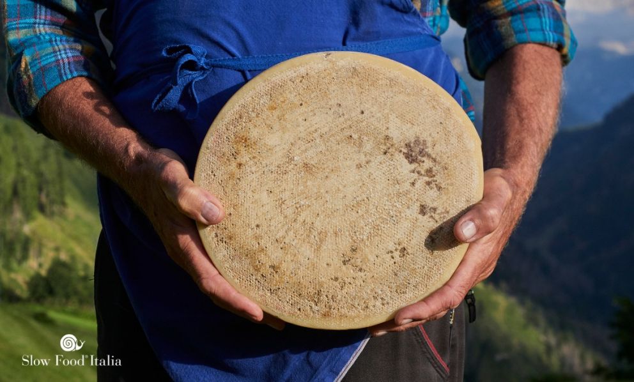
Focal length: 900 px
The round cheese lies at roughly 104 centimetres from the camera.
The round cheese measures 33 centimetres across.
